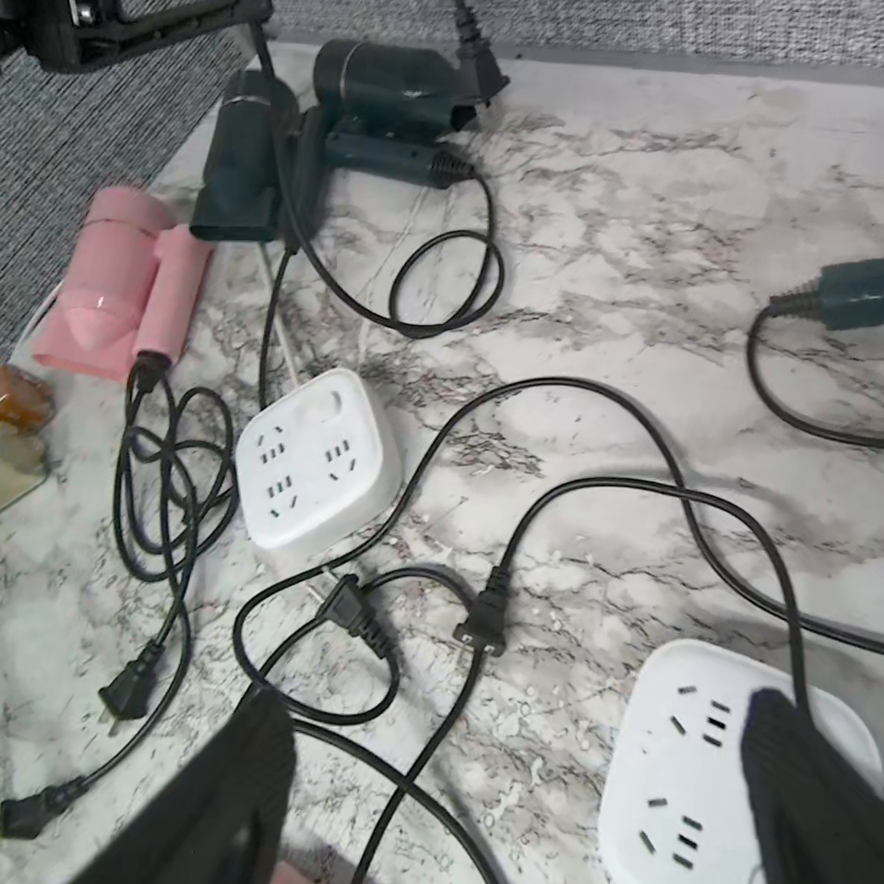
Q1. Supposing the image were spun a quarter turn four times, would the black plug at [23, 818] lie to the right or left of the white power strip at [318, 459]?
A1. Left

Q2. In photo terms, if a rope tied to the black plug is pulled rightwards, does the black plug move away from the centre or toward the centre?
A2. Toward the centre

